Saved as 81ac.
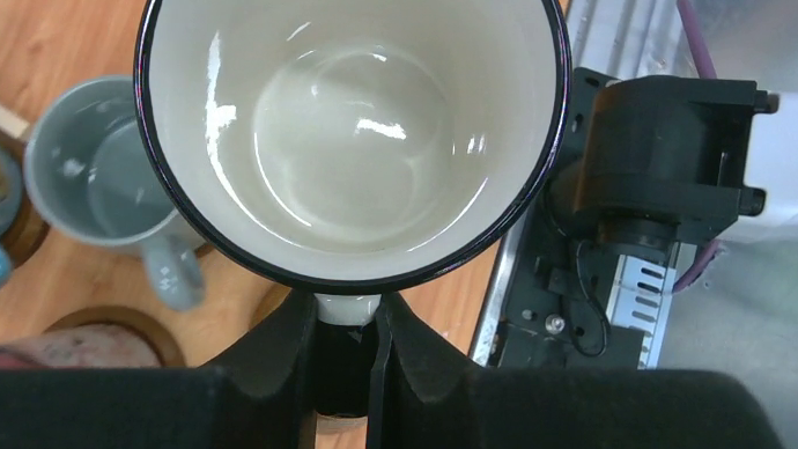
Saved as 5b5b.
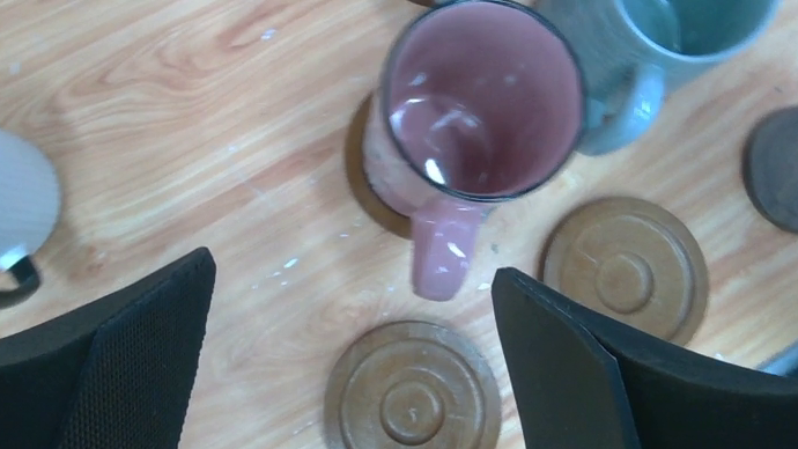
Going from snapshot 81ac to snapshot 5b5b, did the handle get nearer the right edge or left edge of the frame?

right edge

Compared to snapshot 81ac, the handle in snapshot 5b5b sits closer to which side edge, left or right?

right

